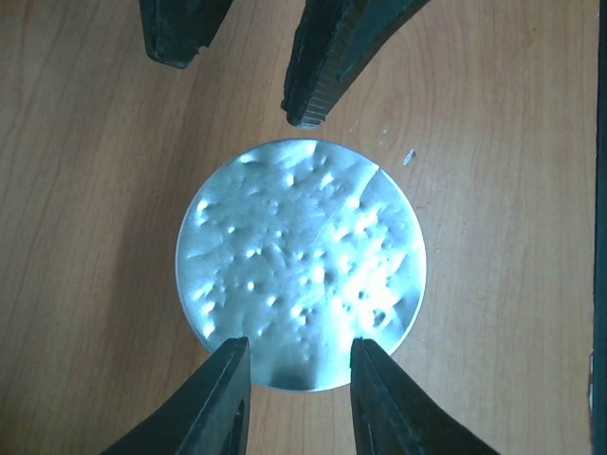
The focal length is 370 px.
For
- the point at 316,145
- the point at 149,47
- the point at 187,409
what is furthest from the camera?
the point at 316,145

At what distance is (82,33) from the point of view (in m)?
0.190

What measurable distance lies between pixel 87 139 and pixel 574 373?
0.281 metres

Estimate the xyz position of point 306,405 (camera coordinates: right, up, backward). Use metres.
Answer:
(0.003, -0.084, -0.177)

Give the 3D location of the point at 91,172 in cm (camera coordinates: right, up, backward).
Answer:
(-10.2, 2.8, -18.0)

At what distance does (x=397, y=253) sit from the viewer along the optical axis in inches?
4.90

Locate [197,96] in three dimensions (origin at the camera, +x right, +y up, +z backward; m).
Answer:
(-0.053, 0.070, -0.193)

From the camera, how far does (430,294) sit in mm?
193

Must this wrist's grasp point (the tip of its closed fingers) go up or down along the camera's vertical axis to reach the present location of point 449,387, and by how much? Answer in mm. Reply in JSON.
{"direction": "down", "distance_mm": 46}

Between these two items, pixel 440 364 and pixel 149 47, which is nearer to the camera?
pixel 149 47

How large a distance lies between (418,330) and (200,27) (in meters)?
0.165

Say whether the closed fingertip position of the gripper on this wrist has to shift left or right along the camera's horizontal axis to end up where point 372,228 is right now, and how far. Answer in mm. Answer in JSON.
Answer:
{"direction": "right", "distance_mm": 24}

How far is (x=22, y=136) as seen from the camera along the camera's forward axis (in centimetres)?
17.8

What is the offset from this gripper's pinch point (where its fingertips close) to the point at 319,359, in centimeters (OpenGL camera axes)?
(0.5, -0.6, -1.9)

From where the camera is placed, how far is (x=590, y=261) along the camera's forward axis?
209 millimetres

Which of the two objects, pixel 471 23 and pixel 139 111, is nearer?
pixel 139 111

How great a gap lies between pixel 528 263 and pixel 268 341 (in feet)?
0.537

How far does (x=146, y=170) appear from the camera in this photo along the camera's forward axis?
184mm

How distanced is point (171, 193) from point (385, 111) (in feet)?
0.405

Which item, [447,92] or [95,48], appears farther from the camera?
[447,92]

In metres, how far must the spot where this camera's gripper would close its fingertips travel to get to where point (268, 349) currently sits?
0.021

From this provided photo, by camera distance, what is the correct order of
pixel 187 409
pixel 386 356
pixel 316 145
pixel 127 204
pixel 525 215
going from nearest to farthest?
1. pixel 187 409
2. pixel 386 356
3. pixel 316 145
4. pixel 127 204
5. pixel 525 215

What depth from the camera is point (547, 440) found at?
189mm

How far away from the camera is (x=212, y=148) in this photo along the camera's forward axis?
7.47 inches

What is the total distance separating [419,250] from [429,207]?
0.083 metres

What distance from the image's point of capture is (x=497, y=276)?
200mm

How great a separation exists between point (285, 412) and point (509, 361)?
0.120 m
